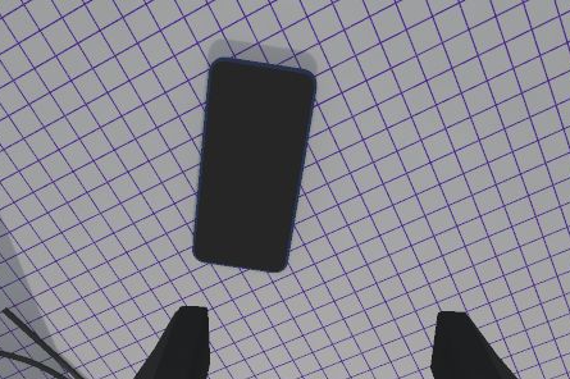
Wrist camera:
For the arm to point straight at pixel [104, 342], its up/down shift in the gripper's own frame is 0.171 metres down.
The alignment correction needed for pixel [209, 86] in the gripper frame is 0.065 metres to the left and 0.038 metres up.
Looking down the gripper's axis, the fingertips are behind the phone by 0.254 metres.
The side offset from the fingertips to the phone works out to 0.038 metres to the left.
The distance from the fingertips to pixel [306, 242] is 0.274 metres.
